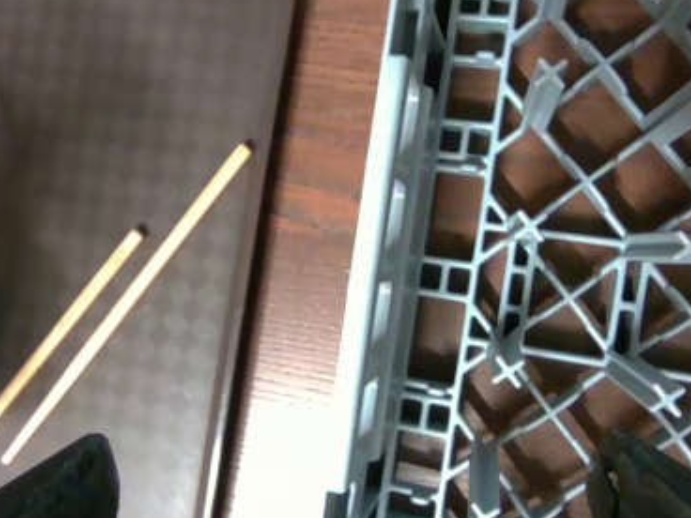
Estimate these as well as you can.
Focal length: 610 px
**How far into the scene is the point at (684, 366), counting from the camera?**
about 277 millimeters

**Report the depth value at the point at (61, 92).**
about 357 millimeters

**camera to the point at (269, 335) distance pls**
about 331 millimeters

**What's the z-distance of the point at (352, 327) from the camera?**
about 217 millimeters

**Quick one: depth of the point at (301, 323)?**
about 328 millimeters

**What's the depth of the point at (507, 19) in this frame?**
about 285 millimeters

